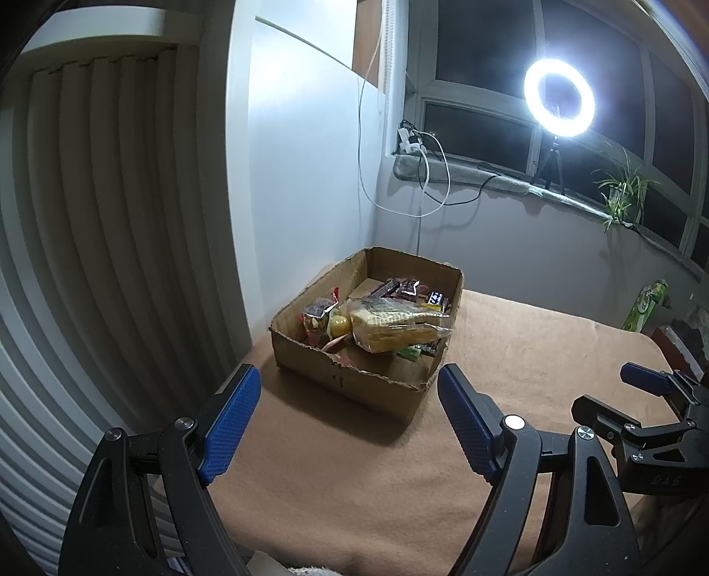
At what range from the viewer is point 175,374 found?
345 millimetres

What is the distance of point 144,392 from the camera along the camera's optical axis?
28.7 cm

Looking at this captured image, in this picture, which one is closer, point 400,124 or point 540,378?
point 540,378

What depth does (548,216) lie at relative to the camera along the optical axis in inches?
25.90

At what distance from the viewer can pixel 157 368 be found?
31.0 centimetres

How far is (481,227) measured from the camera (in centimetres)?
76.2

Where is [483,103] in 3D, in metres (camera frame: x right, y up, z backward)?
(0.736, 1.038, -1.084)

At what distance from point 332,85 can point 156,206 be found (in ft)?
1.095

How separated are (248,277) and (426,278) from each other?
0.905 feet

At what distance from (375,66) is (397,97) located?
0.253 m

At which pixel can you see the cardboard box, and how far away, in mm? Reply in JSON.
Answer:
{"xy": [355, 381], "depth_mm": 231}

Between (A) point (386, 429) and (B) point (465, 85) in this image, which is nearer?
(A) point (386, 429)

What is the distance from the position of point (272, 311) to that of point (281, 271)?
0.190 ft

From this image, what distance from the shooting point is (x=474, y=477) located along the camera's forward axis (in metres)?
0.186

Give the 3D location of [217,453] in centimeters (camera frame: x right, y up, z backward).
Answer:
(-4.0, -4.8, -6.5)

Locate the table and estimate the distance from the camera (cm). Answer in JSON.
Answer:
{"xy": [532, 355], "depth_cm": 32.4}

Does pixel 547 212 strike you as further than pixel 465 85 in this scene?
No

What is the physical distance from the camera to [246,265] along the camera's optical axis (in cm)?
27.9

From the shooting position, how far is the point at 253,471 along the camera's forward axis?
0.190m
